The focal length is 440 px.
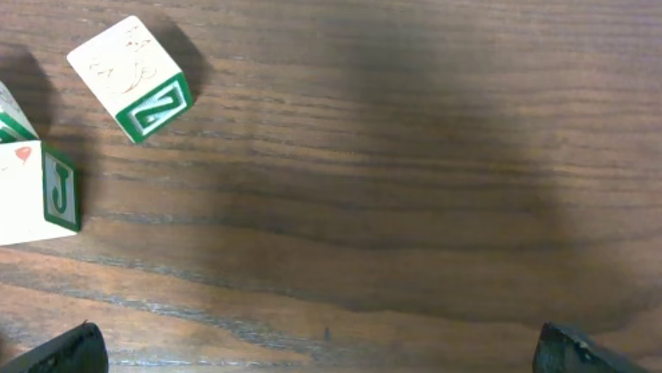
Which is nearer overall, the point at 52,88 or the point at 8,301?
the point at 8,301

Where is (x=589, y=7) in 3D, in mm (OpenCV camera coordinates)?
(139, -97, 243)

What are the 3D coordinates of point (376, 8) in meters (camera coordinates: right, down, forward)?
(0.022, -0.088, 0.220)

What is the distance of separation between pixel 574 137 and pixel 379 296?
0.127 m

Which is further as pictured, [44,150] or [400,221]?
[400,221]

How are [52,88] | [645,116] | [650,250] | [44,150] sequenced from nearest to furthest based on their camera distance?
[44,150], [52,88], [650,250], [645,116]

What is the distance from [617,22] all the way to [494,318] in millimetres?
177

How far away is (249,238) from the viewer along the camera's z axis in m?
0.179

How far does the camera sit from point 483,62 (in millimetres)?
222

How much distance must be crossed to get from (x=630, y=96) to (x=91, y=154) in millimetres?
262

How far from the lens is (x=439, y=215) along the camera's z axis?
196 mm

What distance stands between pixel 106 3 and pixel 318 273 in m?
0.156

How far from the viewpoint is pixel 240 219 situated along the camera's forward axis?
18.1 centimetres

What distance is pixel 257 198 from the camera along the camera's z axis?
18.4 centimetres

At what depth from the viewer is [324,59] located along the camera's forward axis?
0.682ft

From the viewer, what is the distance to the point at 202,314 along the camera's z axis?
16.8cm

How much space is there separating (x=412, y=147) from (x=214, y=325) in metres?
0.116

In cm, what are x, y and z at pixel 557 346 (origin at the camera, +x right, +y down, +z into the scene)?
(4.5, 3.2, 8.6)

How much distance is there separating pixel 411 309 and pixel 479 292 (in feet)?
0.105

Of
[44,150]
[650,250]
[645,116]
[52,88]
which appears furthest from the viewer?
[645,116]

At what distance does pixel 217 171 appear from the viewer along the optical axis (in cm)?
18.5

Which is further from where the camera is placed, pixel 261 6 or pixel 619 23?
pixel 619 23

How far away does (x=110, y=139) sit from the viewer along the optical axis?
181mm
